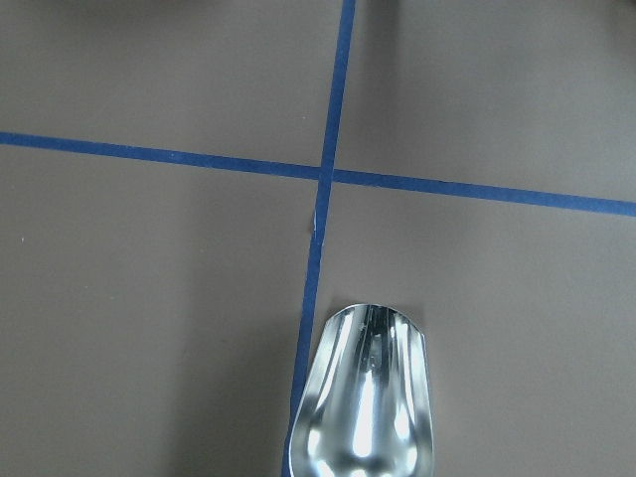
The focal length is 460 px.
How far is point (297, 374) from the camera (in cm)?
35.4
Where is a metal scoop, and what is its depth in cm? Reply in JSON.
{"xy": [363, 424], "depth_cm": 32.4}
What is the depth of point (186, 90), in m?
0.364
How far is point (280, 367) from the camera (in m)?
0.355
